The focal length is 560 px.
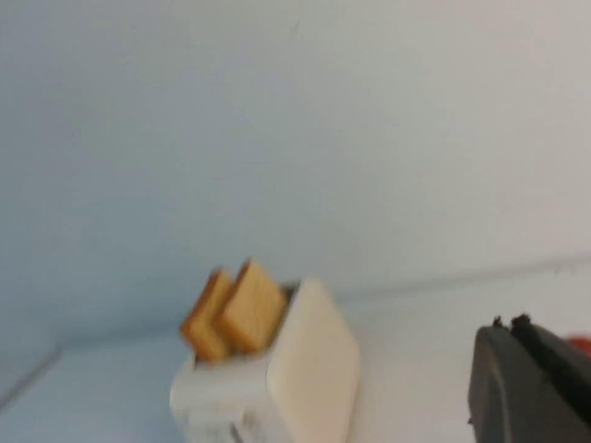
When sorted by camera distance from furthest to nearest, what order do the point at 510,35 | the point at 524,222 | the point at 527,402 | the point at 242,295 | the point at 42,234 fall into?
the point at 42,234, the point at 524,222, the point at 510,35, the point at 242,295, the point at 527,402

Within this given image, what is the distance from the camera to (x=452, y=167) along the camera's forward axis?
0.748 meters

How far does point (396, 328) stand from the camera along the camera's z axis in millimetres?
826

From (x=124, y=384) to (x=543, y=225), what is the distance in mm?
668

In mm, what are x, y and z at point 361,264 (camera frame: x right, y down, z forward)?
(102, 66, 863)

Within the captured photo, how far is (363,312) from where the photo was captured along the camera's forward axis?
0.912 m

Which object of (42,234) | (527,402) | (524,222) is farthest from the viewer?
(42,234)

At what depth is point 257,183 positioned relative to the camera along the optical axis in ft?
2.732

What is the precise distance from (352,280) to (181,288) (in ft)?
0.984

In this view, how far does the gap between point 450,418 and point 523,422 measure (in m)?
0.580

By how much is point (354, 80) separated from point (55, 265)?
2.072 feet

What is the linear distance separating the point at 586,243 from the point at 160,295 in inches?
26.52

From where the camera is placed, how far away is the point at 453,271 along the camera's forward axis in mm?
824

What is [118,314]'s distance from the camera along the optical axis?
3.358 ft

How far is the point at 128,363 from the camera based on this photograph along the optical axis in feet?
3.121

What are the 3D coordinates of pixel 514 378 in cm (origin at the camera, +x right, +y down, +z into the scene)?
(3.5, 2.5, 8.9)

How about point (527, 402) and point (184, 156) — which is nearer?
point (527, 402)

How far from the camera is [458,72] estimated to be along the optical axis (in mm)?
688

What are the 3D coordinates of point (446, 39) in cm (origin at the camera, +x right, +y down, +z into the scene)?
(17.9, -21.7, 67.2)

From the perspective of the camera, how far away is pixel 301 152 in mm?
790

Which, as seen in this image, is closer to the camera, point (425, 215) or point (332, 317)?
point (332, 317)

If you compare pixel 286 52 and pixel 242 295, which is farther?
pixel 286 52

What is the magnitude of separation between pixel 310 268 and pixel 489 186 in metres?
0.302
